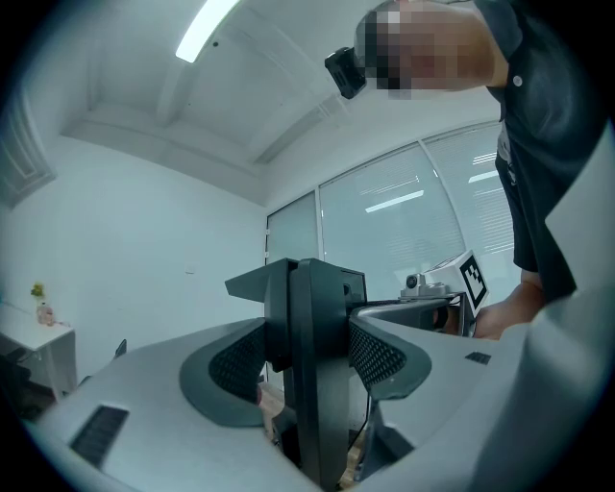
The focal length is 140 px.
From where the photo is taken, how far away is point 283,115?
1.60 m

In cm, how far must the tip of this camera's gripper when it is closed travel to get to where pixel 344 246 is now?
117.4

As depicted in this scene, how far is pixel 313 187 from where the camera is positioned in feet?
5.24

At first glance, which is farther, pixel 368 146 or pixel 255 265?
pixel 255 265

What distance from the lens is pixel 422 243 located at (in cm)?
83.7

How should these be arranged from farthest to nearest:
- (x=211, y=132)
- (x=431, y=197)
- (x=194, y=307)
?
1. (x=211, y=132)
2. (x=194, y=307)
3. (x=431, y=197)

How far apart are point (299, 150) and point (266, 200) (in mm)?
961

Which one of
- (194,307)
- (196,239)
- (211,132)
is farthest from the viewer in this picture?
(211,132)

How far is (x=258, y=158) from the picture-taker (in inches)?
94.63

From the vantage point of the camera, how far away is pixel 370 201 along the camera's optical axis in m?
1.15

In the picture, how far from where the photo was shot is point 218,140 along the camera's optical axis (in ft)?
6.05

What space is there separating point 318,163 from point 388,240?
4.197 ft

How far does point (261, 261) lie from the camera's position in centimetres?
196.3

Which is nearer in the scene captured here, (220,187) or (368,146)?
(368,146)

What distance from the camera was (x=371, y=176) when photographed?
3.871 ft

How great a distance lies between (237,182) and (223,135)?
86.9 centimetres

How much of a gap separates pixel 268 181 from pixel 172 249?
6.193 feet

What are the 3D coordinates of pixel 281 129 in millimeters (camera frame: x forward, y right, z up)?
(1787, -396, 1755)

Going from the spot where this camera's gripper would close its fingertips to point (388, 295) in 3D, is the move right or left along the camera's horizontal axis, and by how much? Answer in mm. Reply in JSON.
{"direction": "right", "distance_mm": 567}

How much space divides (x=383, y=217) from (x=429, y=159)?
0.62m

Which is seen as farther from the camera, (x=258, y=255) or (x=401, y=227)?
(x=258, y=255)

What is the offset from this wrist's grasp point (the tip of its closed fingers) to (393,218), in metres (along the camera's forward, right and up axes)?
(0.892, 0.646, 0.272)

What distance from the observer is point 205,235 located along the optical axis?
1469mm

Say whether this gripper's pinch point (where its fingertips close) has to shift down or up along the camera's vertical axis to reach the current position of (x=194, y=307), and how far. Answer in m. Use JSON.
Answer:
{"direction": "down", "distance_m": 0.570}

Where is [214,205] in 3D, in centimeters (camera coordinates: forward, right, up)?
(161.5, -117.6, 53.3)

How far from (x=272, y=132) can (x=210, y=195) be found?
1.31 m

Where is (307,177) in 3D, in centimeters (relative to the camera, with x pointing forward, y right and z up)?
(174.5, -1.0, 89.4)
